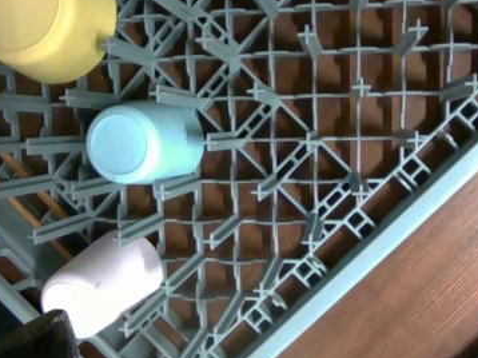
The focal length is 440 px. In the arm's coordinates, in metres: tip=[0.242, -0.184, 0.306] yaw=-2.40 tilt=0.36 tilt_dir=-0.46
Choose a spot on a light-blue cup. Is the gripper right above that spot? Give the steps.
Light-blue cup: at (144, 135)
Where the gripper would land: (326, 184)
Error right in the picture ≈ -0.126 m
Error up in the picture ≈ 0.044 m
Picture right, in the arm's axes = (cos(yaw), sin(yaw)) = (cos(-2.40), sin(-2.40)) = (-0.737, -0.675)
Picture up, in the arm's axes = (-sin(yaw), cos(yaw)) = (0.675, -0.737)
Move = error right × picture right + error up × picture up = -0.126 × (-0.737, -0.675) + 0.044 × (0.675, -0.737) = (0.123, 0.053) m
Goal = tip + move = (0.242, -0.184) + (0.123, 0.053) = (0.365, -0.131) m
Length of the move = √(0.123² + 0.053²) = 0.134 m
Lined up (within 0.02 m)? 0.134 ≥ 0.02, so no
